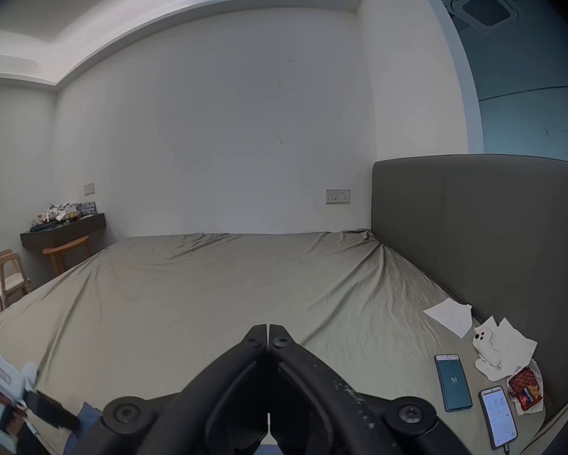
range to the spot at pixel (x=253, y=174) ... 53.2 in
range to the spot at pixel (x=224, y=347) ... 17.4 in
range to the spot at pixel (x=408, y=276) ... 29.5 in
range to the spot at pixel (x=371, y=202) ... 53.3 in
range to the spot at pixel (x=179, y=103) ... 47.6 in
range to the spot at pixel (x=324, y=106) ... 48.8 in
